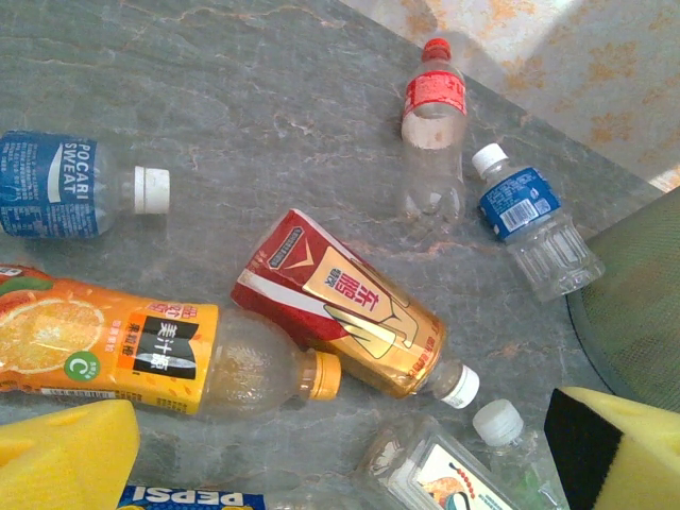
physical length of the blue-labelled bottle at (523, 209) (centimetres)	15.9
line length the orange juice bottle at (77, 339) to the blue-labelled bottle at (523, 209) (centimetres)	35.8
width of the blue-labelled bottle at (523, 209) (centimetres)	6.3
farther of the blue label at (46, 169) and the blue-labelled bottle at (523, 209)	blue-labelled bottle
